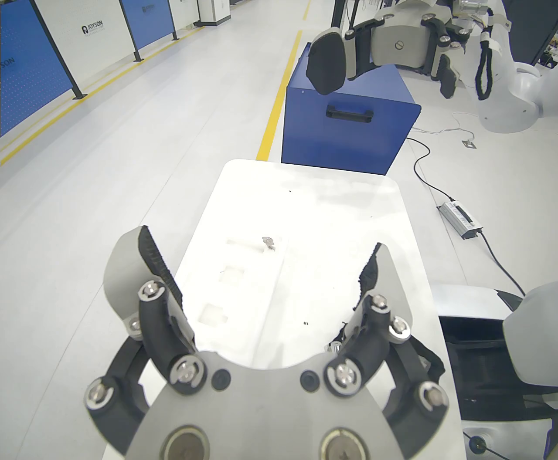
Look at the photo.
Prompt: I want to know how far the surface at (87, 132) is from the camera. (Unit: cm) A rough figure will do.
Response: Roughly 199cm

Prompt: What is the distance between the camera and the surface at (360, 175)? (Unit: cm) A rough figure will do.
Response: Roughly 72cm

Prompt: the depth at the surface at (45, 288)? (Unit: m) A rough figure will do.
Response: Roughly 1.08m

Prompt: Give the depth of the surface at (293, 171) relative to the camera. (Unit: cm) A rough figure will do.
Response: Roughly 73cm

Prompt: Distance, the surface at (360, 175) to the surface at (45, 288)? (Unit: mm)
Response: Roughly 1692mm

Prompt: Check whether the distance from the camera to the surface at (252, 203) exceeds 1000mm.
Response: No

